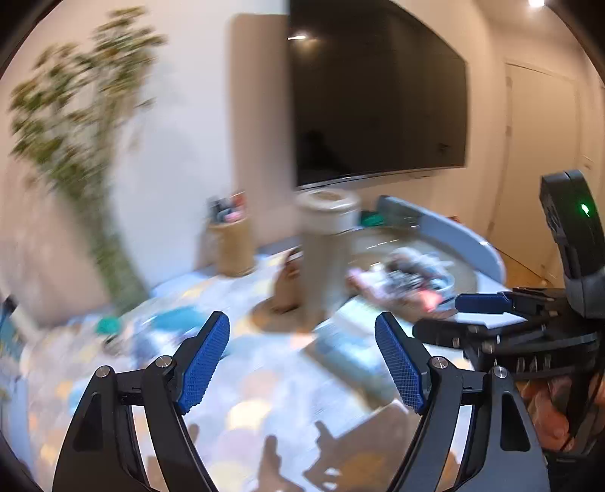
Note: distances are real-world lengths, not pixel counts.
* **est. distance pixel (x=477, y=211) to pixel (x=282, y=330):** 202.2 centimeters.
* **range pixel (x=112, y=278) to pixel (x=400, y=354):** 46.2 centimeters.
* **sensor-to-pixel (x=112, y=278) distance:** 32.9 centimeters.
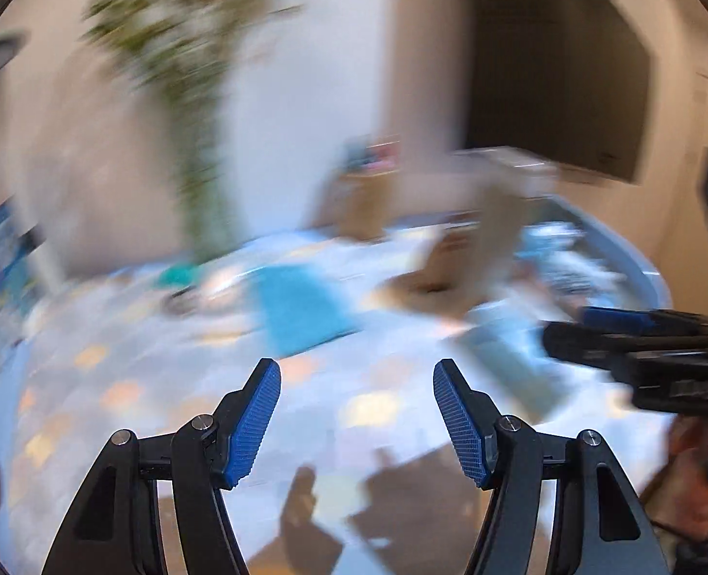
* **est. distance pixel (x=155, y=211) to pixel (x=378, y=450):** 45.7 centimeters.
* **range pixel (x=377, y=81) to pixel (x=258, y=143):** 21.2 centimeters.
* **sensor-to-pixel (x=555, y=143) distance:** 45.7 centimeters.
